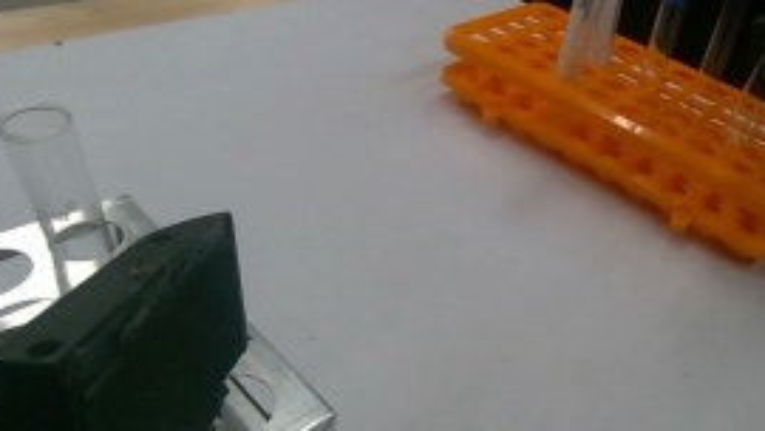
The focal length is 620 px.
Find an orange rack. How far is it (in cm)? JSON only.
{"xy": [658, 134], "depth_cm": 34.3}
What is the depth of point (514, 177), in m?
0.371
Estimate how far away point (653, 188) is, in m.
0.352
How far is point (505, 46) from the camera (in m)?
0.400
